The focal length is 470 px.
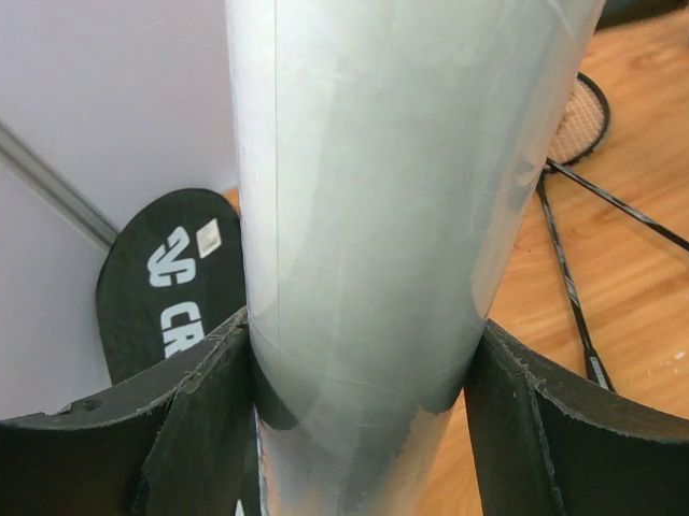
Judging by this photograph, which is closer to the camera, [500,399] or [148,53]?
[500,399]

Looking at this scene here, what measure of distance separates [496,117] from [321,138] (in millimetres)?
25

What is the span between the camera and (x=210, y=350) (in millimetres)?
106

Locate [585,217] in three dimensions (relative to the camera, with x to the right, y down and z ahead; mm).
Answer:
(237, -40, 445)

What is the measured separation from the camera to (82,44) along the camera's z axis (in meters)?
0.58

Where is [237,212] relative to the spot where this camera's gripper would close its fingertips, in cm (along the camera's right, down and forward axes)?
(-15.8, -8.4, 52.3)

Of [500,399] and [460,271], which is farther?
[500,399]

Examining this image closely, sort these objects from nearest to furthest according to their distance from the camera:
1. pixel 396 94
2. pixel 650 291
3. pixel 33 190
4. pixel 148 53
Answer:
1. pixel 396 94
2. pixel 650 291
3. pixel 148 53
4. pixel 33 190

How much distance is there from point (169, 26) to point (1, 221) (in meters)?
0.31

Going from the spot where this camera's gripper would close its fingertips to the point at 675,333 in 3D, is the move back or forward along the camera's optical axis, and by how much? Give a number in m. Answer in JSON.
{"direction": "forward", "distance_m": 0.198}

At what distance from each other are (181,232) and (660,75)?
65.3 cm

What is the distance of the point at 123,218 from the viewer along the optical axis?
0.75 meters

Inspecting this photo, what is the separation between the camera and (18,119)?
2.034ft

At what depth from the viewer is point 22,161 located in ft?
2.09

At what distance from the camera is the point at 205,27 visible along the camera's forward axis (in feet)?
1.94

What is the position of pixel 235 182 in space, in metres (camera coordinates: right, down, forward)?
(-0.171, -0.120, 0.745)

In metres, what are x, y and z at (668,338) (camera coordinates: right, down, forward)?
(0.252, 0.062, 0.346)

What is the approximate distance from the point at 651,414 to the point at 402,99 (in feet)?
0.21

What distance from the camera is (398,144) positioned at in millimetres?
66

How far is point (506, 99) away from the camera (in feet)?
0.21

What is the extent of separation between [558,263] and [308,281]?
1.307 ft

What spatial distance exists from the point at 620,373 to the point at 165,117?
0.62 m

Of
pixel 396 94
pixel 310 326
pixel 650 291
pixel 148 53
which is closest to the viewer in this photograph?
pixel 396 94

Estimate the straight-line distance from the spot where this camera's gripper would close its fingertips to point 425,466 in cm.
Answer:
4.8

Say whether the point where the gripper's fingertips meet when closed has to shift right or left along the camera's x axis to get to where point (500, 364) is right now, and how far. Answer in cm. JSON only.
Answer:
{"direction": "right", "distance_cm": 2.9}

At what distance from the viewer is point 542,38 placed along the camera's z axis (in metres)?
0.06

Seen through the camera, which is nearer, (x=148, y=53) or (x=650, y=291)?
(x=650, y=291)
